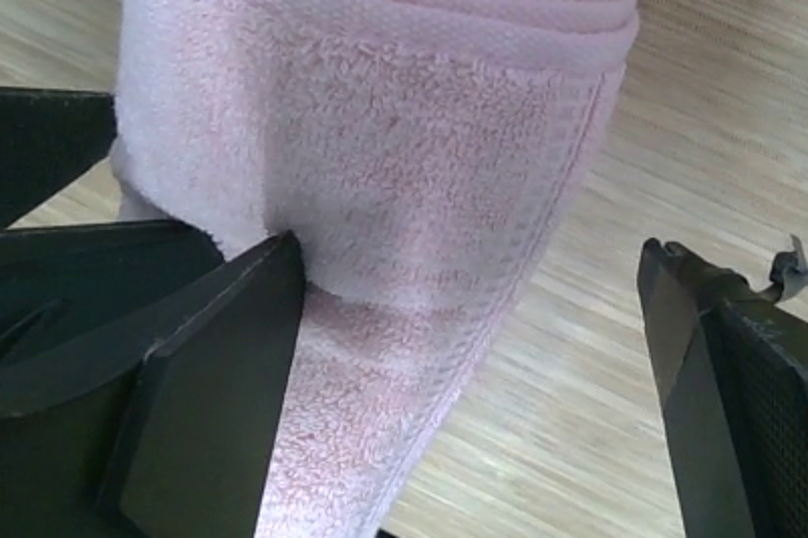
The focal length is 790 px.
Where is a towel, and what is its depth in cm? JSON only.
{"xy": [381, 13], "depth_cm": 12.0}
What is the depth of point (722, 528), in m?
0.104
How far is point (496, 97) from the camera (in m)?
0.125
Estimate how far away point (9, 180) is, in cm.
18.4
